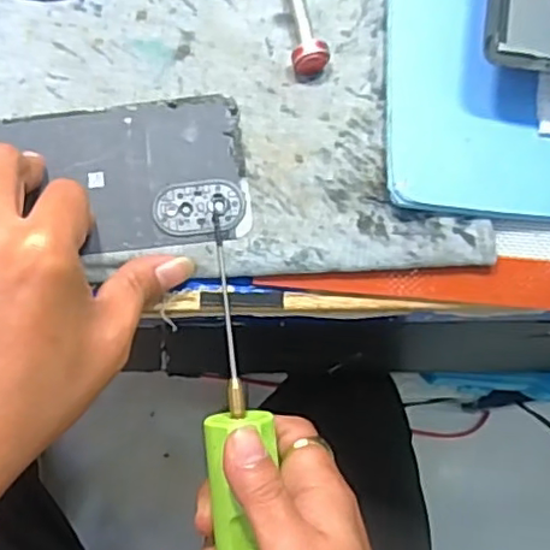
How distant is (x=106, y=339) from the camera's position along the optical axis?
11.01 inches

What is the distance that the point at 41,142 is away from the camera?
33.5cm

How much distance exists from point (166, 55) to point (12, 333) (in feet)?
0.582

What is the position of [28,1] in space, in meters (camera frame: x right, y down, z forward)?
(-0.126, -0.137, 0.353)

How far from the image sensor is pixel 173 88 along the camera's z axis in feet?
1.151

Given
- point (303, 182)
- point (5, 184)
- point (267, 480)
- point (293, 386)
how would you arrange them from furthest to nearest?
point (293, 386) > point (303, 182) > point (267, 480) > point (5, 184)

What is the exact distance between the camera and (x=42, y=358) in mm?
248

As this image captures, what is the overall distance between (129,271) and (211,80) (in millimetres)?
108

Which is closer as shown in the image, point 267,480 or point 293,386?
point 267,480

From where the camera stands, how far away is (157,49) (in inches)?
13.99

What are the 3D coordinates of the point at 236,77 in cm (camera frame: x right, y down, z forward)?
(-2.1, -9.6, 35.5)

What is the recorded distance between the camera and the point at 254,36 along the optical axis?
362 millimetres

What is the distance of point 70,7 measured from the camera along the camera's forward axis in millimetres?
356

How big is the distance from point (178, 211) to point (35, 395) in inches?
4.81

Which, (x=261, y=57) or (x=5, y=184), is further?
(x=261, y=57)

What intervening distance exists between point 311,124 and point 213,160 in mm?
51

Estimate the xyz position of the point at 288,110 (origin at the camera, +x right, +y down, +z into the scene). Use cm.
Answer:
(0.4, -7.9, 35.4)

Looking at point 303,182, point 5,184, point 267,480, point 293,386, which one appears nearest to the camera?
point 5,184

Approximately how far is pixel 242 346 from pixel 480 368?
0.677 feet

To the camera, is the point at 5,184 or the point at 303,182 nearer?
the point at 5,184

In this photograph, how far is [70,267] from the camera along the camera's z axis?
0.838 ft

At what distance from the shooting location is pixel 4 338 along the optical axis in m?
0.239

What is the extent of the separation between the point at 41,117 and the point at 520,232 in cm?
23.6
